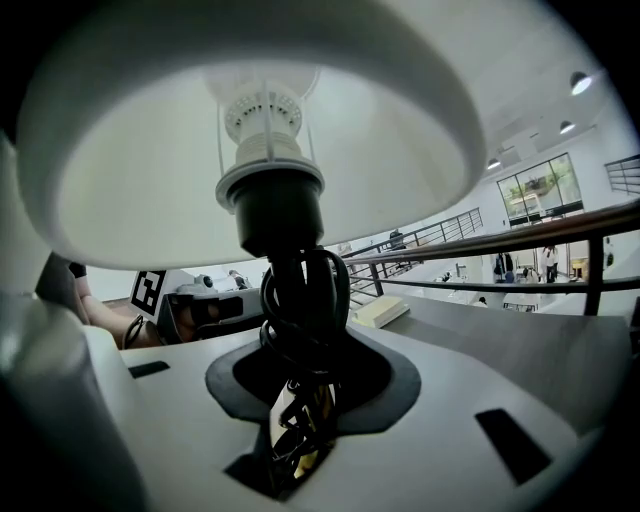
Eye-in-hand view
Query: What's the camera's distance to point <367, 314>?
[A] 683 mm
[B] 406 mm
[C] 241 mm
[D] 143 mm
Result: A
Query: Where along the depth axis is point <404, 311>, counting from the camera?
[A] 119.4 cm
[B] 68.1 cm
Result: B
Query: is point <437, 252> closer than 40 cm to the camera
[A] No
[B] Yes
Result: A
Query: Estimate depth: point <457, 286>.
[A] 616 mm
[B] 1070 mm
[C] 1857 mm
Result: A
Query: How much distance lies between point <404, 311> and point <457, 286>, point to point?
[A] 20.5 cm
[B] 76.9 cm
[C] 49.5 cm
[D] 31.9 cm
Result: D
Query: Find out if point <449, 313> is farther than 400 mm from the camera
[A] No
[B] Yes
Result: B
